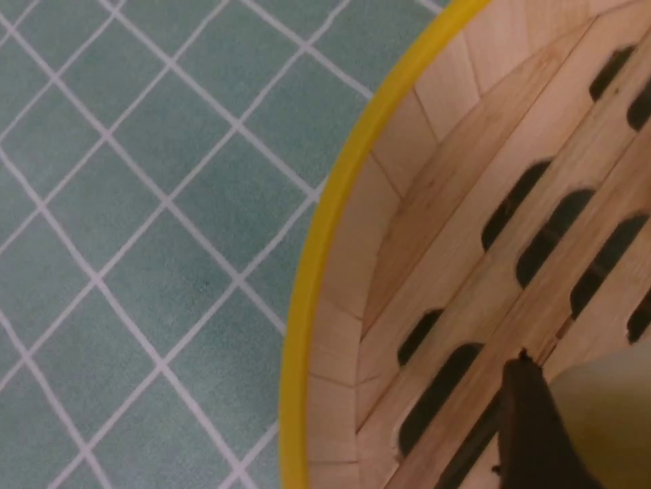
Depth comparison of the point at [379, 149] and the point at [315, 166]: the farther is the point at [315, 166].
Comparing the point at [201, 20] with the point at [395, 298], the object at greater depth is the point at [201, 20].
Comparing the point at [521, 279] and the point at [28, 103], the smaller distance from the camera belongs to the point at [521, 279].
The estimated depth of the point at [3, 215] from the camera is 298 millimeters.
